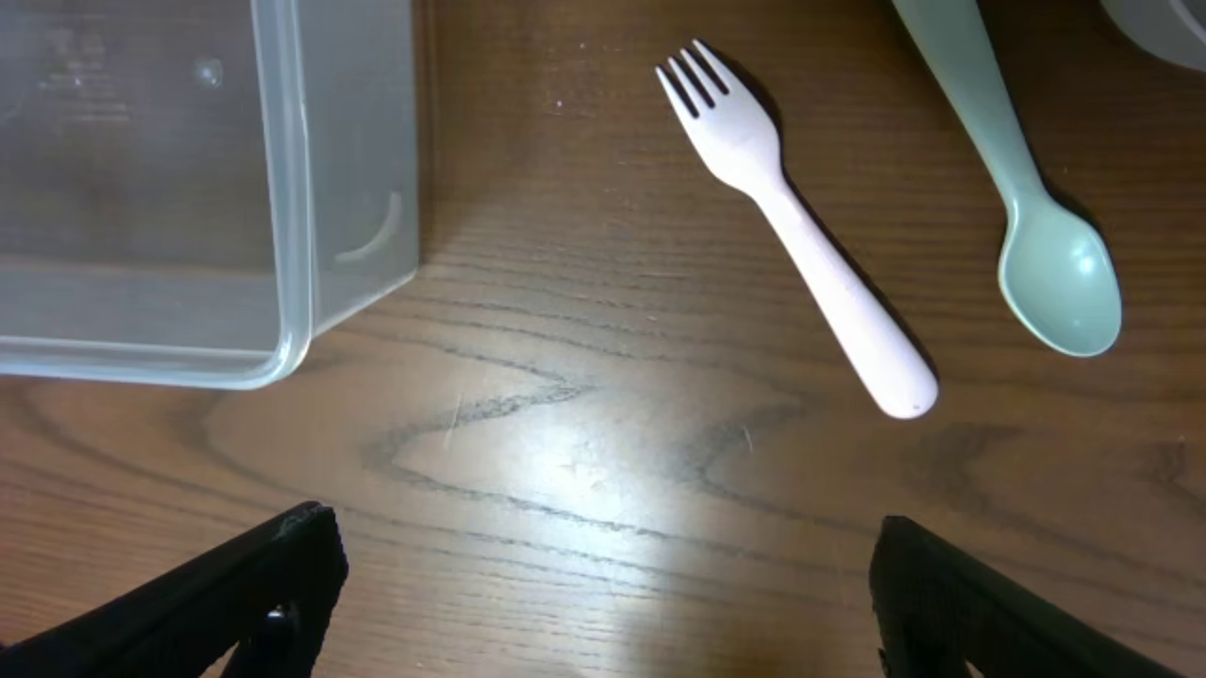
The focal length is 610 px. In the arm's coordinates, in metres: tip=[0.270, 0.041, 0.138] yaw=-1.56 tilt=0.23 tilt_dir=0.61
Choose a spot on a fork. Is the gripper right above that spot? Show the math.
Fork: at (722, 115)
Where the gripper would land: (650, 334)
Offset right in the image ~ 0.023 m
Offset up in the image ~ 0.081 m
Image right, in the arm's axes = (cos(yaw), sin(yaw)) = (cos(-1.56), sin(-1.56)) = (0.011, -1.000)
Image up, in the arm's axes = (-sin(yaw), cos(yaw)) = (1.000, 0.011)
Move = offset right * image right + offset up * image up = 0.023 * (0.011, -1.000) + 0.081 * (1.000, 0.011) = (0.081, -0.022) m
Target = tip + move = (0.270, 0.041) + (0.081, -0.022) = (0.351, 0.019) m
Length of the move = sqrt(0.081**2 + (-0.022)**2) = 0.084 m
Lined up (within 0.02 m)? 0.084 >= 0.02, so no
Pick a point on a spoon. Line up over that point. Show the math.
Spoon: at (1058, 279)
Where the gripper would land: (650, 334)
Offset right in the image ~ 0.137 m
Offset up in the image ~ 0.027 m
Image right, in the arm's axes = (cos(yaw), sin(yaw)) = (cos(-1.56), sin(-1.56)) = (0.011, -1.000)
Image up, in the arm's axes = (-sin(yaw), cos(yaw)) = (1.000, 0.011)
Move = offset right * image right + offset up * image up = 0.137 * (0.011, -1.000) + 0.027 * (1.000, 0.011) = (0.029, -0.137) m
Target = tip + move = (0.270, 0.041) + (0.029, -0.137) = (0.299, -0.096) m
Length of the move = sqrt(0.029**2 + (-0.137)**2) = 0.140 m
Lined up before moving (within 0.02 m)? 0.140 >= 0.02, so no
